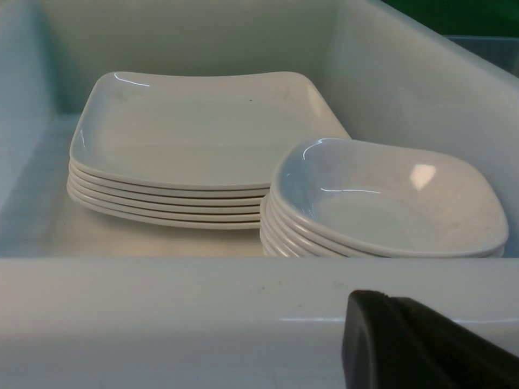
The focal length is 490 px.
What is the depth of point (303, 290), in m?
0.154
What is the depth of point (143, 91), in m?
0.530
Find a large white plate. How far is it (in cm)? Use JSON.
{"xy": [178, 133], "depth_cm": 46.5}
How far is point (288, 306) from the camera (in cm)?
15.0
